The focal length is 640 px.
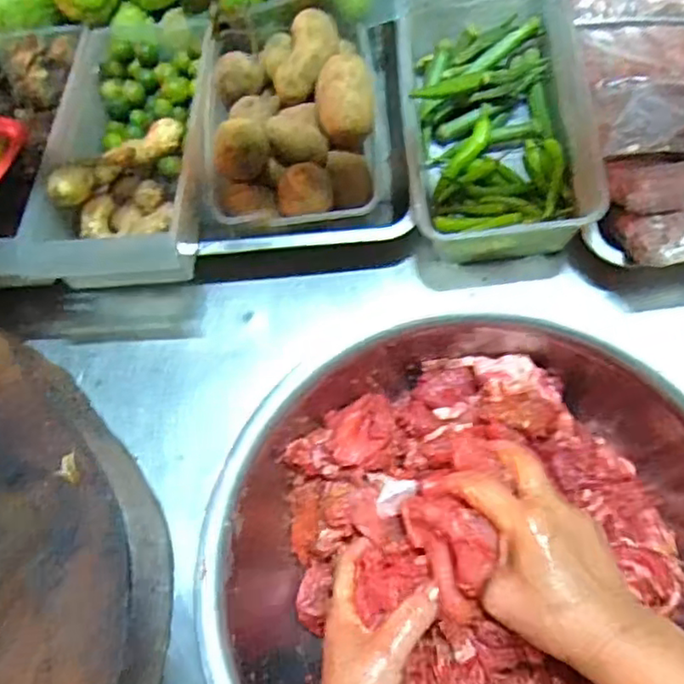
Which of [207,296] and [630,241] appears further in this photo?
[207,296]

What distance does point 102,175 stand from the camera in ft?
1.808

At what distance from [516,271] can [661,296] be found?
0.133 metres

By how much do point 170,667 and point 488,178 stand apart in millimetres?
514

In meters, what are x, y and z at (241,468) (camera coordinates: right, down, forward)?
(-0.071, 0.090, 0.453)

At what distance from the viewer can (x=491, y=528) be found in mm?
394

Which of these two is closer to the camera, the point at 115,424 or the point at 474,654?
the point at 474,654

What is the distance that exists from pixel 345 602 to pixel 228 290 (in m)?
0.318

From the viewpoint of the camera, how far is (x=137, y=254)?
1.746ft

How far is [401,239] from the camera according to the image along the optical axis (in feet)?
1.989

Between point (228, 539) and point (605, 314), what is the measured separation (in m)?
0.387

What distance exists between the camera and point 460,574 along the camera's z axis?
0.388 metres

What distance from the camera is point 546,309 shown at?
583 millimetres

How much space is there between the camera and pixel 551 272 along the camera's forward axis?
0.599 meters

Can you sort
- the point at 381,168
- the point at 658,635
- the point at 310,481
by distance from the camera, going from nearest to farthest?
the point at 658,635 → the point at 310,481 → the point at 381,168

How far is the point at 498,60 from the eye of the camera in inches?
24.64

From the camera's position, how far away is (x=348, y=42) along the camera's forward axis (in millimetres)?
637

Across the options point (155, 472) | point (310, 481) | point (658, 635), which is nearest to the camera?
point (658, 635)

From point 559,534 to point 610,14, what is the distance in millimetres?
527

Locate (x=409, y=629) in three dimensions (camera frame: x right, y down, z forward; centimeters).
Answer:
(4.2, 17.8, 39.1)

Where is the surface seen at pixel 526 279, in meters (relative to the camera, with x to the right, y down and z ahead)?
(0.175, -0.059, 0.606)

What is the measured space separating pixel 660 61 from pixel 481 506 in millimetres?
471

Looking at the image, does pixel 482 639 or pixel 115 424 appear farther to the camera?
pixel 115 424
